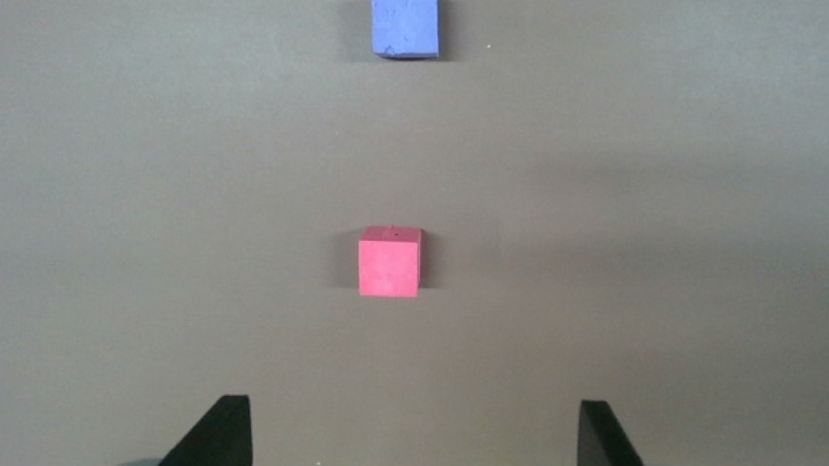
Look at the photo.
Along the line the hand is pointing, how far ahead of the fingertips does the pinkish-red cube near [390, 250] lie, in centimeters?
Something like 39.9 cm.
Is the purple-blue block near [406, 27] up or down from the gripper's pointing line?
To aim directly at the purple-blue block near [406, 27], the end effector must shift, in its own frame, up.
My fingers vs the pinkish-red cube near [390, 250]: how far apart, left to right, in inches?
For the pinkish-red cube near [390, 250]: 2.0 in to the left.
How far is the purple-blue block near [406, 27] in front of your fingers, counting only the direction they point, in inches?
Close to 14.6 in.
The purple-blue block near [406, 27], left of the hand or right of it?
Confirmed: left.
